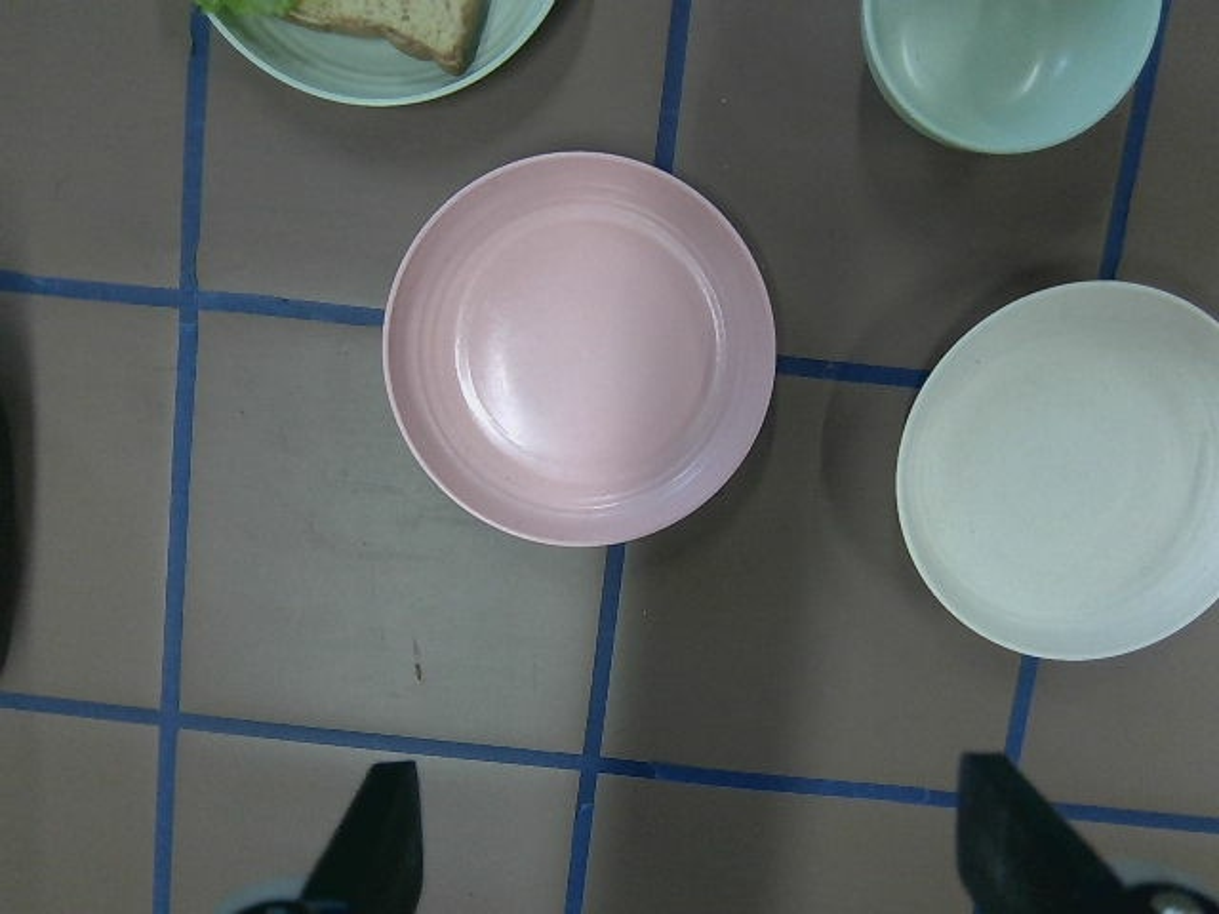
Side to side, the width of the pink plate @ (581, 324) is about 8.0 in.
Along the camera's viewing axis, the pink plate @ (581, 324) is 18.6 in out.
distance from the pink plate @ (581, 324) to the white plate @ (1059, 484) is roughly 10.8 in
